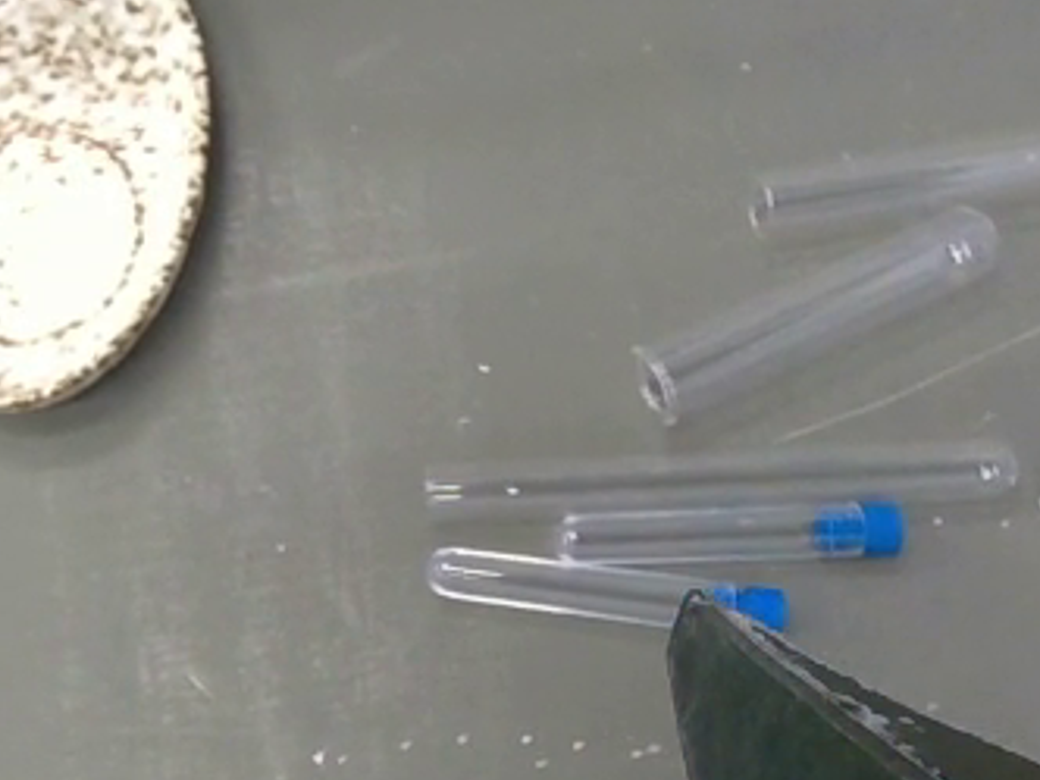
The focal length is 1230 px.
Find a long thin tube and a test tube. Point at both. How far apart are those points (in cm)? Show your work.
Long thin tube: at (816, 471), depth ≈ 31.6 cm
Test tube: at (634, 596), depth ≈ 31.2 cm
Offset across the image ≈ 5.8 cm
Depth offset = 31.6 - 31.2 = 0.4 cm
Distance = √(offset across the image² + depth offset²) = √(5.8² + 0.4²) = 5.8 cm
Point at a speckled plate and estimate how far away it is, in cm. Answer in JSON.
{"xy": [14, 142], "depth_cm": 35.9}
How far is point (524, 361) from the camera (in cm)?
33.2
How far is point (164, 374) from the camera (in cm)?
34.1
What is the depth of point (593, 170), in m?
0.345
